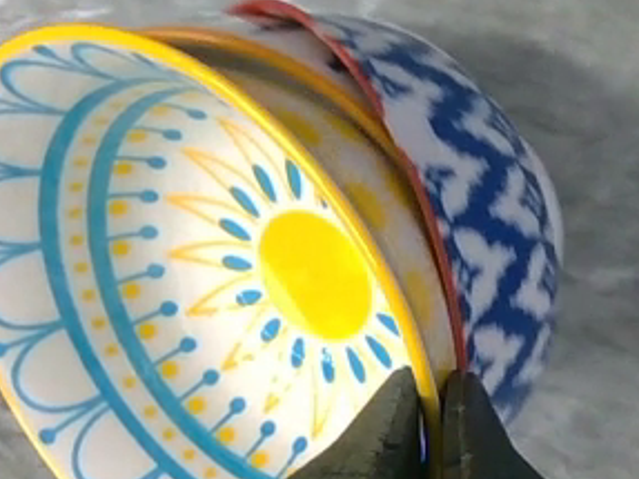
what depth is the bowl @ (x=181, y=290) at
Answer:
roughly 21.5 cm
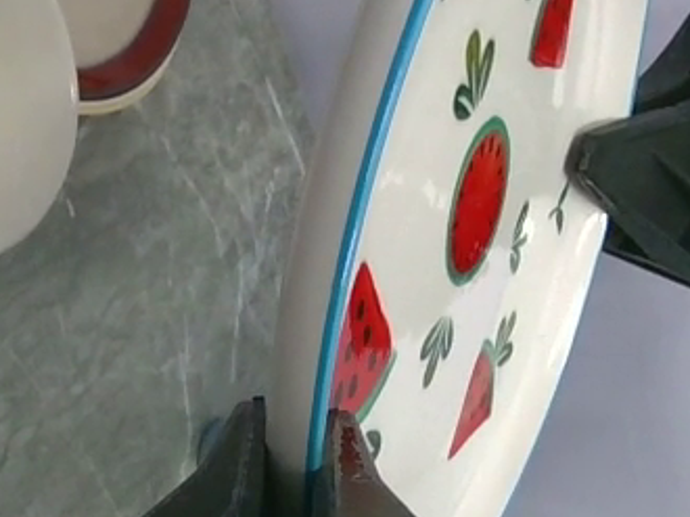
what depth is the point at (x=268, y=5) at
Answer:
roughly 62.8 cm
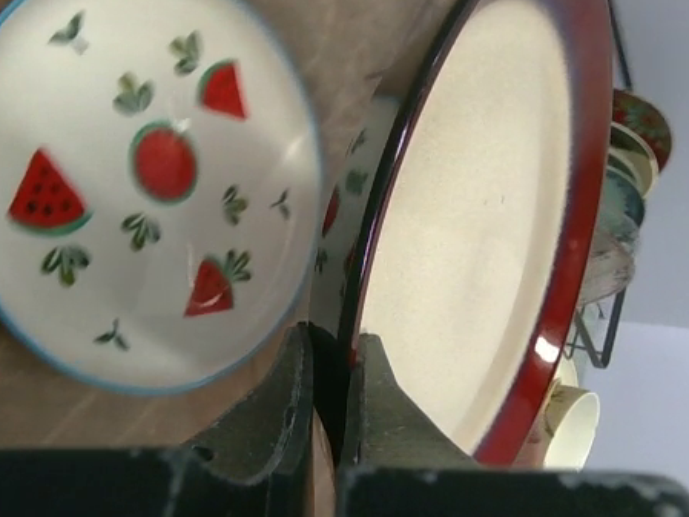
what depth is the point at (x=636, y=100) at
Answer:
roughly 56.9 cm
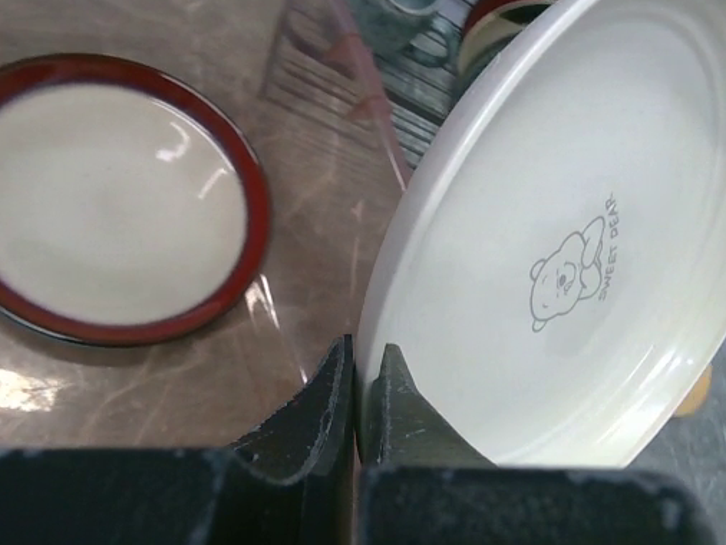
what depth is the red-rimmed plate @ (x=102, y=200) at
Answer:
roughly 36.9 cm
